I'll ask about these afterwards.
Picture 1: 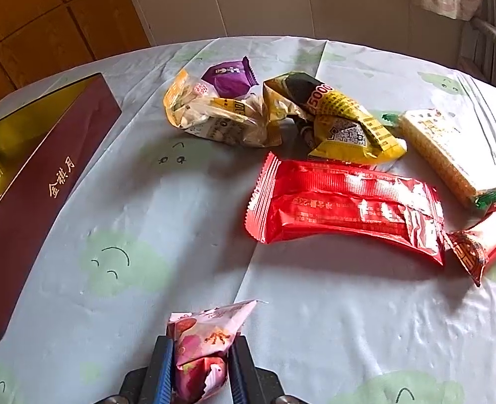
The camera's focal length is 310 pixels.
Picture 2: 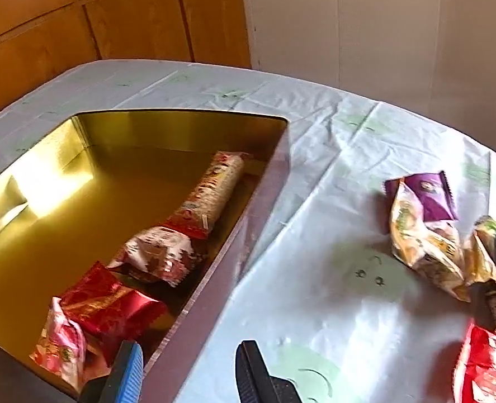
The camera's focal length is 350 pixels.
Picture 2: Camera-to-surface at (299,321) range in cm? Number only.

21.1

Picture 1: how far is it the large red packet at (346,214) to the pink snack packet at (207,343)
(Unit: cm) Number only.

9.5

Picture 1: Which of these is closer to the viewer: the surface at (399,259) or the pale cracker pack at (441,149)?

surface at (399,259)

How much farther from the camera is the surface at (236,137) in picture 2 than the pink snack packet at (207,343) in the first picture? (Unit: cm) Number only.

23.8

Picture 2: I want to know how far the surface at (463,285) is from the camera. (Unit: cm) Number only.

20.6

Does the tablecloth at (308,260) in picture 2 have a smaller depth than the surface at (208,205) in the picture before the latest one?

no

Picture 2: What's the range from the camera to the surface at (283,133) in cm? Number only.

28.8

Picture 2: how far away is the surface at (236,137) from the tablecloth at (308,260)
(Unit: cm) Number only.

14.9

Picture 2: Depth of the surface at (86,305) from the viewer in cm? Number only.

20.1

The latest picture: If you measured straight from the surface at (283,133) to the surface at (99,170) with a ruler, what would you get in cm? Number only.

21.4

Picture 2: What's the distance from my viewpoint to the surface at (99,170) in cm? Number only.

36.6

